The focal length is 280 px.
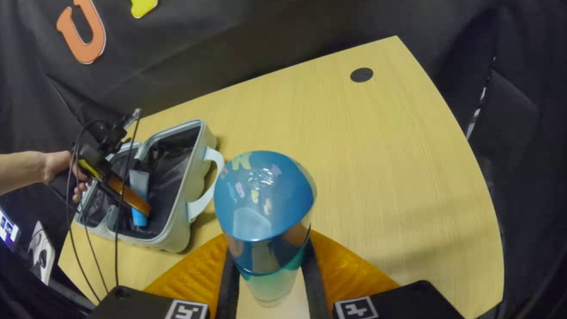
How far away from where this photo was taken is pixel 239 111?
0.645 meters

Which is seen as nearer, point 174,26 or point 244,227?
point 244,227

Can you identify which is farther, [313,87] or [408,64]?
[313,87]

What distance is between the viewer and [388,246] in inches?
11.81

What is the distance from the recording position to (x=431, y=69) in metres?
0.616

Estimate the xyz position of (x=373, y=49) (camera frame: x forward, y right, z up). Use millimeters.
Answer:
(583, 224, 292)

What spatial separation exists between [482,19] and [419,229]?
60.4 cm

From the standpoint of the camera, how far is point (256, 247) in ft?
0.290

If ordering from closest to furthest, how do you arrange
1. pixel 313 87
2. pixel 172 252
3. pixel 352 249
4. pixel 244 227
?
pixel 244 227 → pixel 352 249 → pixel 172 252 → pixel 313 87

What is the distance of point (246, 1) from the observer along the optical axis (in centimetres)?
53.6

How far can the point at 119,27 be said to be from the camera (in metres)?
0.640

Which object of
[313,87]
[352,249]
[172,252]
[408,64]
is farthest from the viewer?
[313,87]

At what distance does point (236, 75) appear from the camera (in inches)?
28.71

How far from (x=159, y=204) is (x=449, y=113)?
0.582 m

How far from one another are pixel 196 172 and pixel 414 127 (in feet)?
1.256

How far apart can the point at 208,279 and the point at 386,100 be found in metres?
0.456

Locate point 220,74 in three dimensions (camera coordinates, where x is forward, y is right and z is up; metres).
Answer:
(0.732, -0.181, 0.275)

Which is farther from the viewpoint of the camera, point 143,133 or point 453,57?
point 143,133

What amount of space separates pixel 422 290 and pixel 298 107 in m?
0.508

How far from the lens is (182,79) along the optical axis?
2.494 ft

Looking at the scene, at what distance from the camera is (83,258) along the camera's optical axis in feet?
1.723

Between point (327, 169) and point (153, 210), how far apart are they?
1.219 feet

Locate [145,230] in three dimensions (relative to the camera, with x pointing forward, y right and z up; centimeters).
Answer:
(48.3, -27.0, -17.5)
